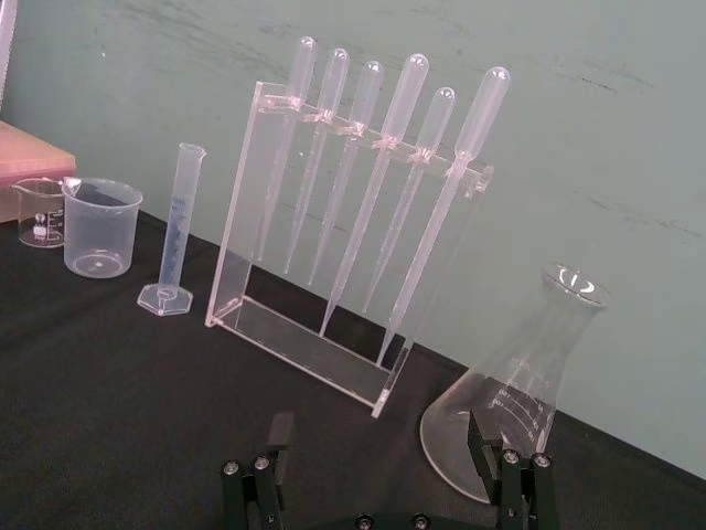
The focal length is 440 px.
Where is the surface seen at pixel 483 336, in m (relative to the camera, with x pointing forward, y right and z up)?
(0.667, 0.194, -0.098)

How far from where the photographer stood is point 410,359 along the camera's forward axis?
39.3 cm

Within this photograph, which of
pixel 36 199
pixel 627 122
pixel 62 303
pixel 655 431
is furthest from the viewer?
pixel 655 431

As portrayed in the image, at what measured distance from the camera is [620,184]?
1.777 feet

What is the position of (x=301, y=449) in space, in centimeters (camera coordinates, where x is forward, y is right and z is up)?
(27.2, -3.5, -11.2)

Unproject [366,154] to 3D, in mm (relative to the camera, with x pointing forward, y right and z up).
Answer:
(641, 14, 174)

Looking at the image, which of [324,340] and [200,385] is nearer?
[200,385]

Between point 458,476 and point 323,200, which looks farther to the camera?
point 323,200

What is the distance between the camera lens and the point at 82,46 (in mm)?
749

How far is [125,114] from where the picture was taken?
30.15 inches

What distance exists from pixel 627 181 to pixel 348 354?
0.43 meters

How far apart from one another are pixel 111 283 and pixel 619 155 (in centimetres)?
57.5

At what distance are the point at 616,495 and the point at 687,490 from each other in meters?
0.08

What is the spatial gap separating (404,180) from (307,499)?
0.48 m

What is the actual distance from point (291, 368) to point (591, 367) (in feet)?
1.64

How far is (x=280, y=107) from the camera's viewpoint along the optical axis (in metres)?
0.28

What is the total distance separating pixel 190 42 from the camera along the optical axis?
67.7 centimetres

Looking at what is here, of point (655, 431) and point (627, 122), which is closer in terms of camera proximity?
point (627, 122)

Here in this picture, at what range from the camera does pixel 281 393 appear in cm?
30.7

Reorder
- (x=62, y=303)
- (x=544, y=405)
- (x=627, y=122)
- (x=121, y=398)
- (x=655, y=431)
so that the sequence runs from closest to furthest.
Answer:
1. (x=544, y=405)
2. (x=121, y=398)
3. (x=62, y=303)
4. (x=627, y=122)
5. (x=655, y=431)

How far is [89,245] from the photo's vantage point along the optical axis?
0.33m

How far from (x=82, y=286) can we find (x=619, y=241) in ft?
1.98

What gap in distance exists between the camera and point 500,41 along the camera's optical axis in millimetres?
535
